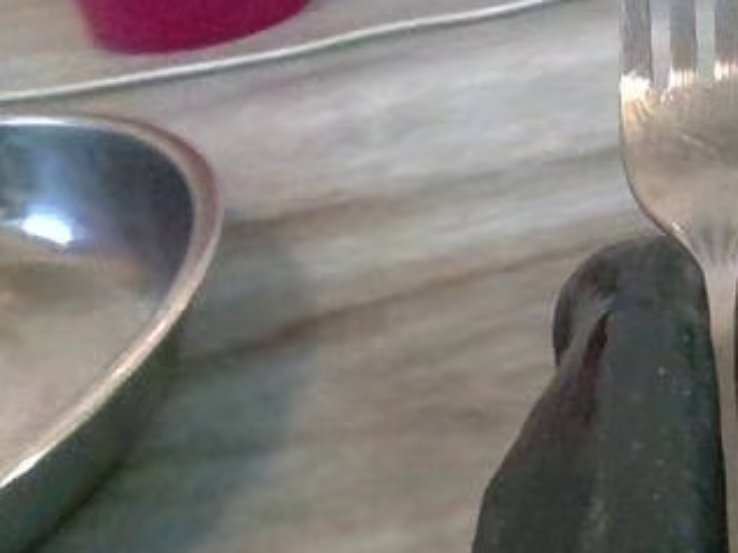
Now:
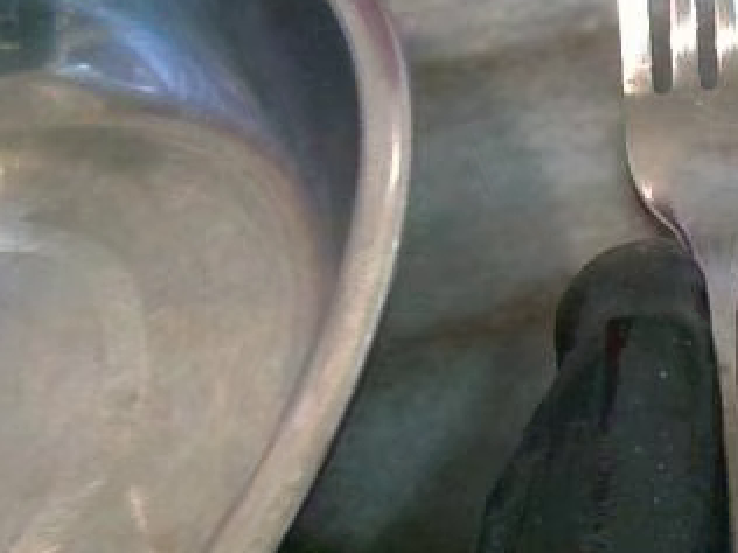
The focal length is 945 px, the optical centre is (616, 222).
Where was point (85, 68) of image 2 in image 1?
[14, 229]
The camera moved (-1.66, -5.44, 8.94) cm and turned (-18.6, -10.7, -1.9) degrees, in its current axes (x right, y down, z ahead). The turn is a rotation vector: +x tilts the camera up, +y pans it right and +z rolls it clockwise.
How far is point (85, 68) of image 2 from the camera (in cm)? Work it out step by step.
Same point in image 1: (14, 229)
Lens distortion: small
Without the rotation = (14, 229) rotated by (18.6, 10.7, 1.9) degrees = (220, -91)
Disparity in y = -91 - 68 = -159 px
Pixels from centre = -91 - 222 = -313 px
Depth = (focal length × move down - pixels from centre × move ahead) / disparity = (945 × (-5.44) - (-313) × 8.94) / (-159) = (-5140.8 - (-2798.22)) / (-159) = -2342.58 / (-159) = 14.7 cm
